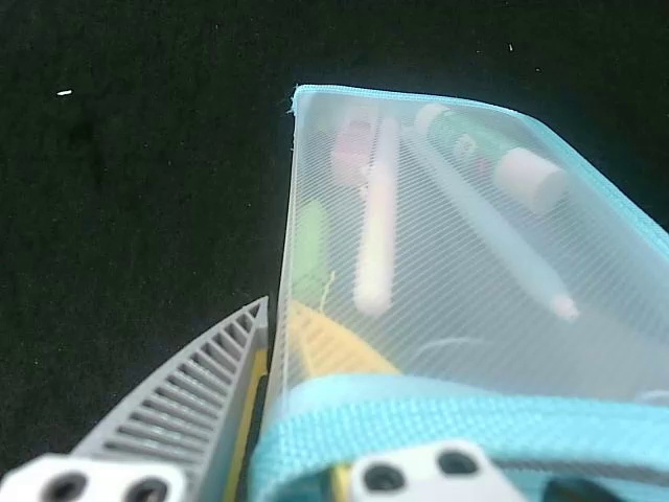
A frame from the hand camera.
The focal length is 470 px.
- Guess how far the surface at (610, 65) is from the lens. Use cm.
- 26.4 centimetres
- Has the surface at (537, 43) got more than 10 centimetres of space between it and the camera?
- Yes
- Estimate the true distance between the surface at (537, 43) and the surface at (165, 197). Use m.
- 0.222 metres
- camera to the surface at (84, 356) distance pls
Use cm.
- 24.7 centimetres
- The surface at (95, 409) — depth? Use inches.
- 9.6 inches
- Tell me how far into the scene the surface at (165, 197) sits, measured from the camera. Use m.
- 0.256 metres
